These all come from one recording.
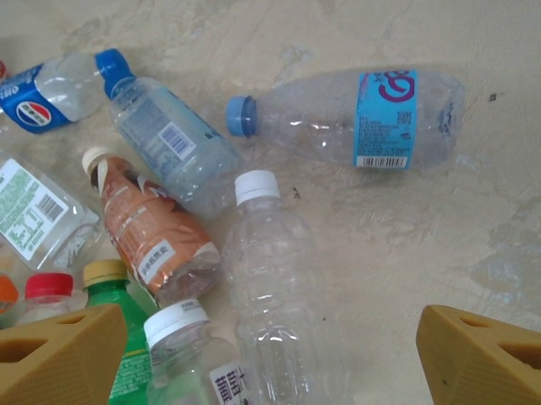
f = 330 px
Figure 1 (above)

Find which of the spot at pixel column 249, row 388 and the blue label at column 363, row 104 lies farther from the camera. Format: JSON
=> {"result": "blue label at column 363, row 104"}
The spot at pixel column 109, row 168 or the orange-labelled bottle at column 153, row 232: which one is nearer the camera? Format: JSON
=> {"result": "orange-labelled bottle at column 153, row 232"}
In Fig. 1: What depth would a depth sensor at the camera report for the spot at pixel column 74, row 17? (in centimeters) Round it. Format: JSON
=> {"result_cm": 40}
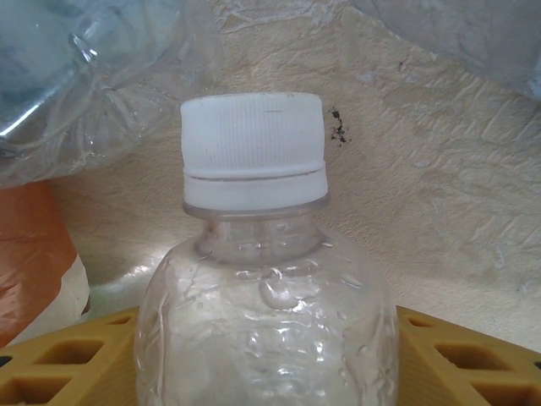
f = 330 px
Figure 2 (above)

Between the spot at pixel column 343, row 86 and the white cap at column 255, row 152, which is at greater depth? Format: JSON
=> {"result": "spot at pixel column 343, row 86"}
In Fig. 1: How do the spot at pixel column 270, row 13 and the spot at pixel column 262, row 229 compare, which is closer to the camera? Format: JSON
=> {"result": "spot at pixel column 262, row 229"}
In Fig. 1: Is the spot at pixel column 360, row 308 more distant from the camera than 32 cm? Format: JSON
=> {"result": false}
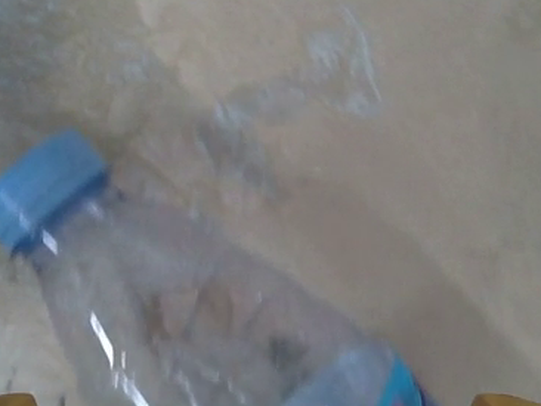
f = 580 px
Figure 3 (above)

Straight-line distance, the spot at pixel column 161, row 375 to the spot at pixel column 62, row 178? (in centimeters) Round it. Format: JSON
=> {"result_cm": 8}
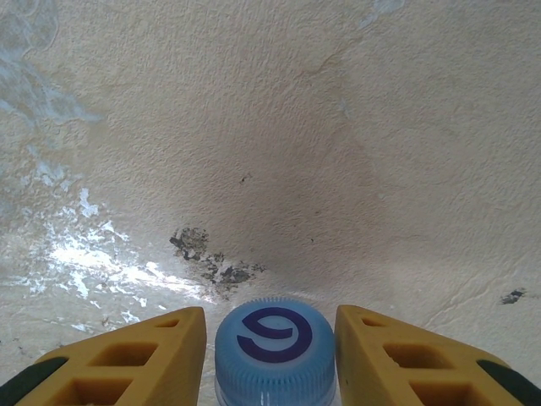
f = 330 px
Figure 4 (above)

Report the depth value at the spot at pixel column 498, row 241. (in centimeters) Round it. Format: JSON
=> {"result_cm": 10}
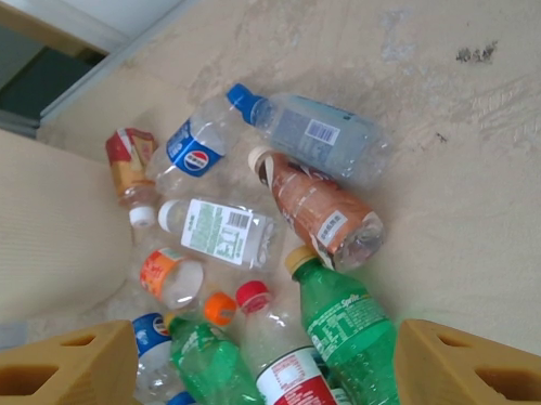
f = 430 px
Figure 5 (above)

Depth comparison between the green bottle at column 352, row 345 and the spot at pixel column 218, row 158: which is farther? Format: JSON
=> {"result": "spot at pixel column 218, row 158"}
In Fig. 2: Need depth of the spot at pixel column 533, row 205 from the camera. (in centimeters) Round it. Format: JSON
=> {"result_cm": 10}
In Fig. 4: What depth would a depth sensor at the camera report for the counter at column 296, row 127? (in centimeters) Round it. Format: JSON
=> {"result_cm": 9}
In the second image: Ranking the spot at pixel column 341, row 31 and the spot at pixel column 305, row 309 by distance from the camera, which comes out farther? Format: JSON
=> {"result": "spot at pixel column 341, row 31"}
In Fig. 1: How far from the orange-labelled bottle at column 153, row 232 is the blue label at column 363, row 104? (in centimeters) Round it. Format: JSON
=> {"result_cm": 16}
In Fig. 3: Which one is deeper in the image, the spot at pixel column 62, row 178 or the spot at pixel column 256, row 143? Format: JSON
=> {"result": "spot at pixel column 256, row 143"}
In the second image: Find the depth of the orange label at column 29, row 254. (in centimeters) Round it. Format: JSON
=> {"result_cm": 8}
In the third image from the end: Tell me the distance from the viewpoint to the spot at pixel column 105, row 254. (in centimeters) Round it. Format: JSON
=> {"result_cm": 17}
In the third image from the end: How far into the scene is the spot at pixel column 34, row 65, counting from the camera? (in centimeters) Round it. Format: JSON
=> {"result_cm": 16}
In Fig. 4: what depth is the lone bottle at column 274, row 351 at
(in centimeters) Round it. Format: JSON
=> {"result_cm": 8}
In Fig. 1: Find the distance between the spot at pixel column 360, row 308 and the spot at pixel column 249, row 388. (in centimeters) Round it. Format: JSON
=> {"result_cm": 9}
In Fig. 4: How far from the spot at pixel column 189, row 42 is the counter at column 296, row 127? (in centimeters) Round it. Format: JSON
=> {"result_cm": 4}
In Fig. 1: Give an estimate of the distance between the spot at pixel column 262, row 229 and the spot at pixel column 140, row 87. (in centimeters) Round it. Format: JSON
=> {"result_cm": 16}
